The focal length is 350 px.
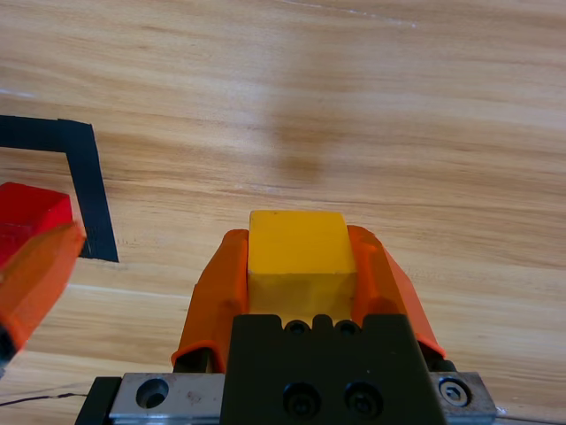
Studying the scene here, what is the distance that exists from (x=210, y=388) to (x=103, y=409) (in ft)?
0.076

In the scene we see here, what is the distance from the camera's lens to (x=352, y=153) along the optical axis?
0.198 meters

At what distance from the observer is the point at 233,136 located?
0.196 metres

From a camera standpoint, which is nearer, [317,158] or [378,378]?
[378,378]

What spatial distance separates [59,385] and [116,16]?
0.347 metres

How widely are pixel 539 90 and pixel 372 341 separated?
174mm

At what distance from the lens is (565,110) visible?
178mm

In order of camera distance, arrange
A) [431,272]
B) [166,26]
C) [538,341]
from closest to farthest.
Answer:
[166,26], [431,272], [538,341]

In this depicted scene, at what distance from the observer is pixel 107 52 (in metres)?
0.176

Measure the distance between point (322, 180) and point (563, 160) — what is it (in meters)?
0.135

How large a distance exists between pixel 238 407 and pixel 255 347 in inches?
0.54

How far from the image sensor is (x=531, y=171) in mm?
197

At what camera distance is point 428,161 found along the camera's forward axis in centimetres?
19.7

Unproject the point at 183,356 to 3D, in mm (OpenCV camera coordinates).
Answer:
(-25, 35, 88)

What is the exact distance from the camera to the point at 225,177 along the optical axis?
210 mm

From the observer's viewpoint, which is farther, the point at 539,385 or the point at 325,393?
the point at 539,385

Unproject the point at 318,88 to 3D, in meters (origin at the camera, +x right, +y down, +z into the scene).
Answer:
(0.019, -0.068, 0.180)

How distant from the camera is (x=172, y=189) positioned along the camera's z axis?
217 mm

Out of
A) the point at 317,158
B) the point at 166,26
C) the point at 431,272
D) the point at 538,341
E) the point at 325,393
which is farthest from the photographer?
the point at 538,341

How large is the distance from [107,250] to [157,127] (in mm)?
105

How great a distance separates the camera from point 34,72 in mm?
184

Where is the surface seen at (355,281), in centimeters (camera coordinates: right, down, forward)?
(2.6, 2.2, 12.2)

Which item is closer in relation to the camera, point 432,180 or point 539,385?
point 432,180
